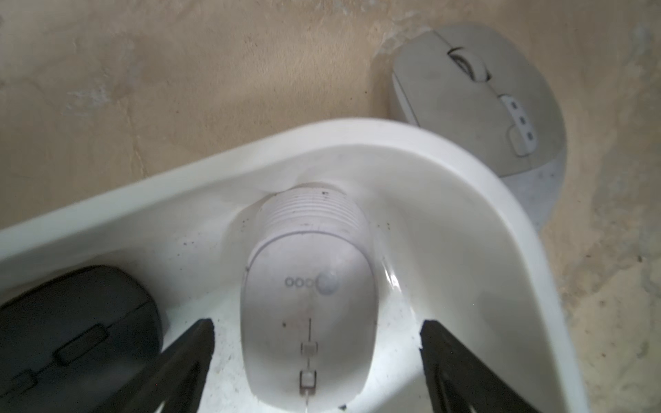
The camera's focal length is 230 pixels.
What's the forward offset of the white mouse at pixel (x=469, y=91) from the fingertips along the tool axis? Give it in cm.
approx. 3.3 centimetres

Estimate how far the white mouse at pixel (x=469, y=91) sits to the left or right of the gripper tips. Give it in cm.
right 5.6 centimetres

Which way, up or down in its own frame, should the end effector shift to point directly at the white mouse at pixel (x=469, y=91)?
up

